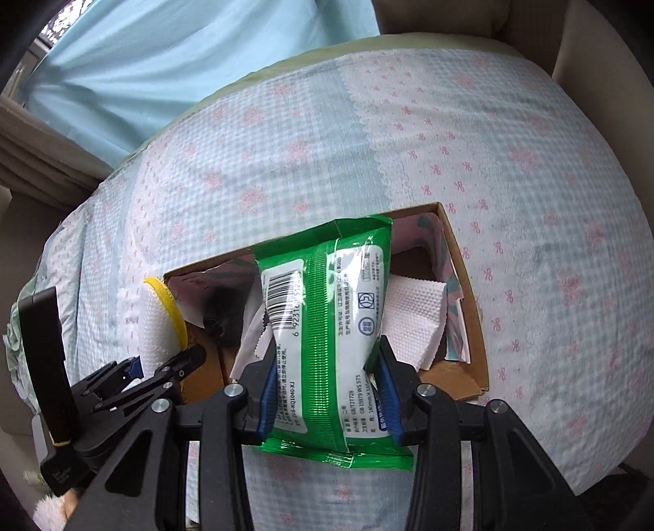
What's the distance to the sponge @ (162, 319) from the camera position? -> 147 mm
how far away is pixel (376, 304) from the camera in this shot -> 102 mm
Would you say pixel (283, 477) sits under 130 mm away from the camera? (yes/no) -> no
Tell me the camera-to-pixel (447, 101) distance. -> 308 mm
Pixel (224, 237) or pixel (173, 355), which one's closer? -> pixel (173, 355)
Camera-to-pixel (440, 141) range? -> 301 mm
